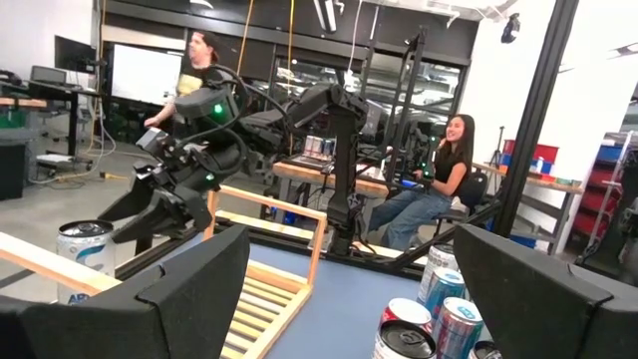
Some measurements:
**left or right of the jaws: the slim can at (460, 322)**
right

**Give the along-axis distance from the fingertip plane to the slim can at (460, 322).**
22.3 cm

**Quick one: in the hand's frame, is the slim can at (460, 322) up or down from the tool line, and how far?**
down 24.8 cm

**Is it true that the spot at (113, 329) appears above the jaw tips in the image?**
no

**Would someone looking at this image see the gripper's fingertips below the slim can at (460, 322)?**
no

